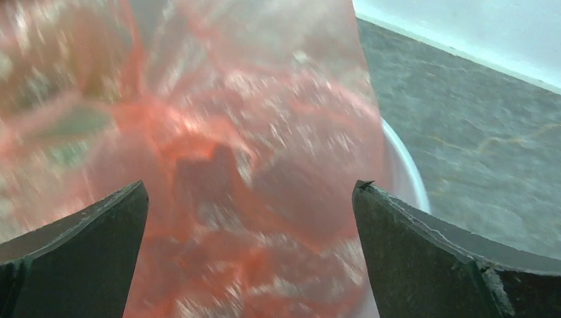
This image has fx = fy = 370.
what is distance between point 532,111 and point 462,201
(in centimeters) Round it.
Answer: 21cm.
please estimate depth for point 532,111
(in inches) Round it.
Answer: 24in.
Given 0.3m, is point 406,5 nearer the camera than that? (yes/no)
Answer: No.
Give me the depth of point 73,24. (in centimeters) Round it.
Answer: 18cm.
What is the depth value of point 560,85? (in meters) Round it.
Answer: 0.63m.
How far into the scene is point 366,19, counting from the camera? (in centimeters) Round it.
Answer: 69cm.
